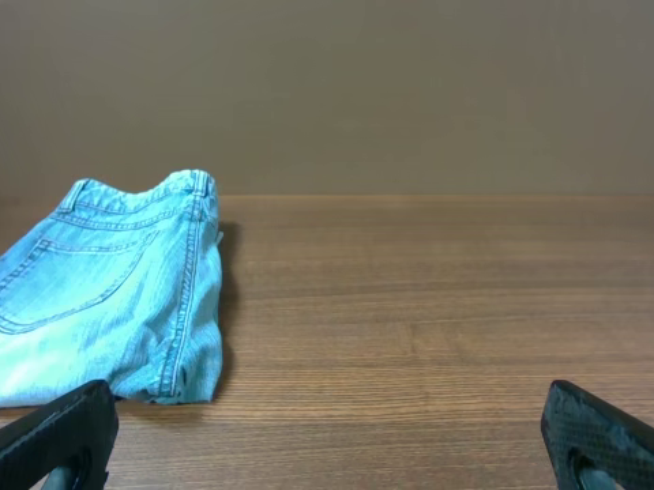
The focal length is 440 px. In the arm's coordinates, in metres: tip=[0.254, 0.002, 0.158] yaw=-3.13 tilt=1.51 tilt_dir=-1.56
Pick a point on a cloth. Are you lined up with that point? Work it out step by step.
Cloth: pixel (89, 306)
Spot straight below the gripper: below the picture
Offset right in the picture ~ -0.187 m
Offset up in the picture ~ 0.208 m
Picture right, in the arm's axes = (cos(yaw), sin(yaw)) = (cos(-3.13), sin(-3.13)) = (-1.000, -0.012)
Picture up, in the arm's axes = (-sin(yaw), cos(yaw)) = (0.012, -1.000)
Move = offset right * picture right + offset up * picture up = -0.187 * (-1.000, -0.012) + 0.208 * (0.012, -1.000) = (0.189, -0.206) m
Goal = tip + move = (0.254, 0.002) + (0.189, -0.206) = (0.443, -0.204) m
Distance to move = sqrt(0.189**2 + (-0.206)**2) = 0.280 m
Lined up (within 0.02 m)? 0.280 >= 0.02, so no
